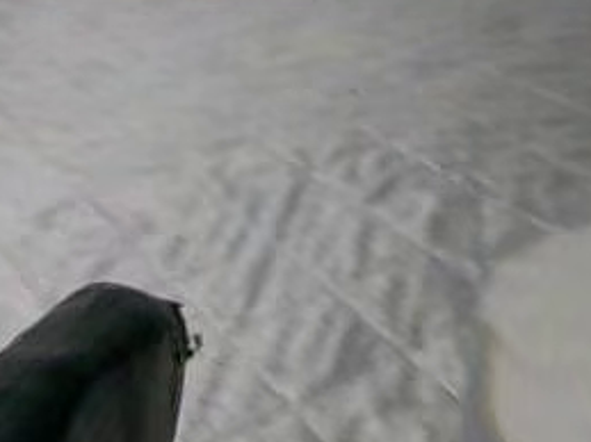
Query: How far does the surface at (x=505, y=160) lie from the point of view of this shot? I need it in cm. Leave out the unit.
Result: 89.8
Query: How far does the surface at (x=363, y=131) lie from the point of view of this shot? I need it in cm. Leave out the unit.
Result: 98.8
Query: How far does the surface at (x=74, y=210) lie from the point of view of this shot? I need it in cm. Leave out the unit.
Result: 93.7
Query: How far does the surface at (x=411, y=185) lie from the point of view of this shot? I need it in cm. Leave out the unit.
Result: 88.4
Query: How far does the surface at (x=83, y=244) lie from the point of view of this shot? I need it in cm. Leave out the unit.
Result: 88.3
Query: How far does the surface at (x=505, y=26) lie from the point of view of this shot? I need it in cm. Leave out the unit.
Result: 116.3
